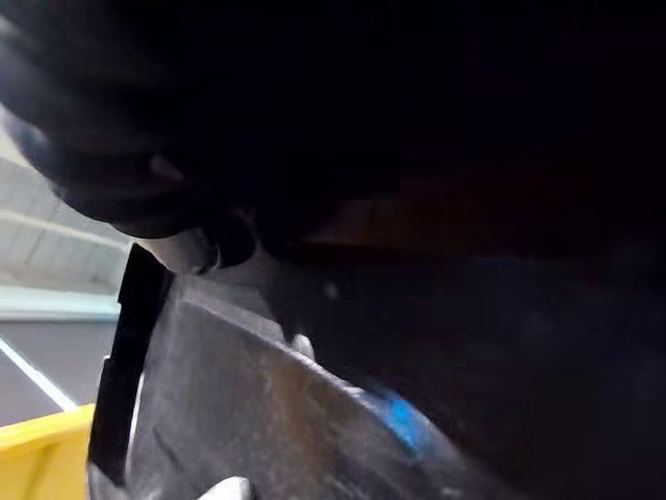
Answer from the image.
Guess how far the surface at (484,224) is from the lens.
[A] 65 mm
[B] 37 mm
[A] 65 mm
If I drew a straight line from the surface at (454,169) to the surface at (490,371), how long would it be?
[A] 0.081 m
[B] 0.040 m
[B] 0.040 m
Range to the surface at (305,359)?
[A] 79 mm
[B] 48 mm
[A] 79 mm
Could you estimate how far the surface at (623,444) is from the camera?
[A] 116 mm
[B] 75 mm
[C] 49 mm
[C] 49 mm
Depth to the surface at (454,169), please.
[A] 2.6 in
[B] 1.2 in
[A] 2.6 in
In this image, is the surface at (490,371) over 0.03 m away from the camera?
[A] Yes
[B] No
[A] Yes
